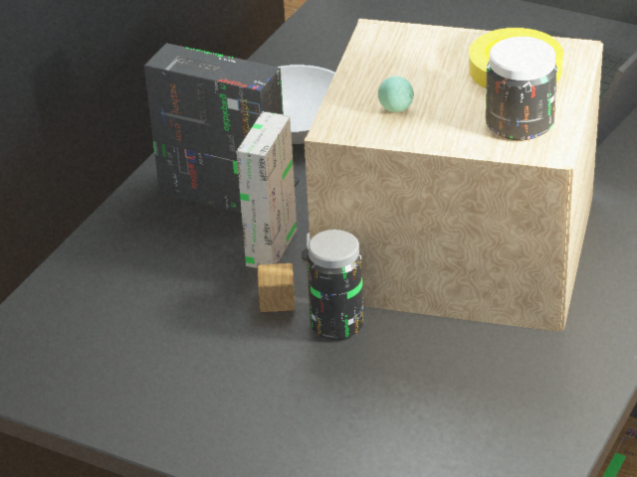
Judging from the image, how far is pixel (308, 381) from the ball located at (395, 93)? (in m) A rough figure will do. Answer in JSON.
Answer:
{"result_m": 0.4}
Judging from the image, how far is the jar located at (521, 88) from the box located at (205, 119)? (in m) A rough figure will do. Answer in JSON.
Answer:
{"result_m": 0.5}
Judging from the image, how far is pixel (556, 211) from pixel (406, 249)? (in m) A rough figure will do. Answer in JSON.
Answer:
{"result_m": 0.2}
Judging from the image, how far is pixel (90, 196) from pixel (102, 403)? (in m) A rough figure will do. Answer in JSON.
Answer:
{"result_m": 0.6}
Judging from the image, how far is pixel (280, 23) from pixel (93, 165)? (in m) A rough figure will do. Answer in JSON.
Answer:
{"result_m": 0.6}
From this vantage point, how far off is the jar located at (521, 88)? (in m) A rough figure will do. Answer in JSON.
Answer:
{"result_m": 2.0}
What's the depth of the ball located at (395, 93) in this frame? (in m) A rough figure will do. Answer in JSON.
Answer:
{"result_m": 2.0}
